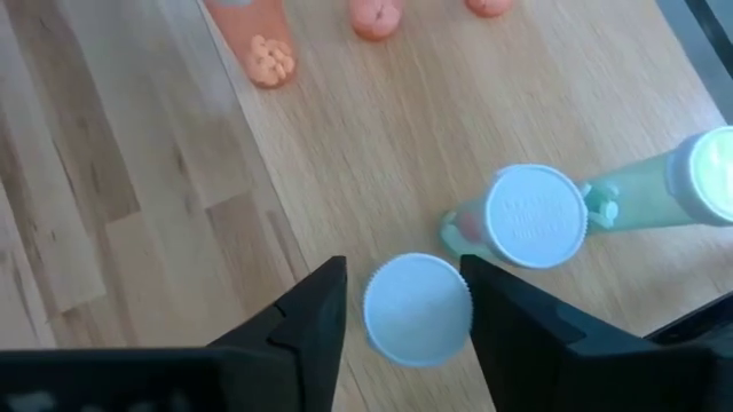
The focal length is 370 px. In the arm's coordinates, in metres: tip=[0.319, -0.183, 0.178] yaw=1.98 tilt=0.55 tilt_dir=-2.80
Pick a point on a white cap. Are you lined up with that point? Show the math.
White cap: at (418, 309)
Spot straight below the gripper: (410, 269)
Error right in the picture ~ -0.001 m
Error up in the picture ~ -0.010 m
Picture right, in the arm's axes = (cos(yaw), sin(yaw)) = (cos(1.98), sin(1.98)) = (-0.398, 0.917)
Picture up, in the arm's axes = (-sin(yaw), cos(yaw)) = (-0.917, -0.398)
Move = error right * picture right + error up * picture up = -0.001 * (-0.398, 0.917) + (-0.010) * (-0.917, -0.398) = (0.010, 0.003) m
Goal = tip + move = (0.319, -0.183) + (0.010, 0.003) = (0.329, -0.180) m
Length of the move = sqrt(0.010**2 + 0.003**2) = 0.010 m
Lined up (within 0.02 m)? 0.010 < 0.02, so yes
